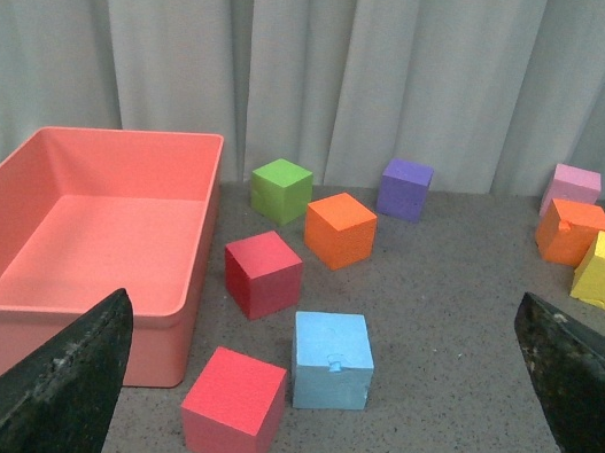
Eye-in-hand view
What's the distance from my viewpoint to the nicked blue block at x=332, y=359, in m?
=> 0.37 meters
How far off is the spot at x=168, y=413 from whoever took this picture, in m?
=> 0.38 meters
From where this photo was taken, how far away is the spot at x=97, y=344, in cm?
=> 8 centimeters
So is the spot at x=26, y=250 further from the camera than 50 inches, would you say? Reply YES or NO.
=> NO
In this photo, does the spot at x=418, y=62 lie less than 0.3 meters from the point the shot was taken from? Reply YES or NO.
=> NO
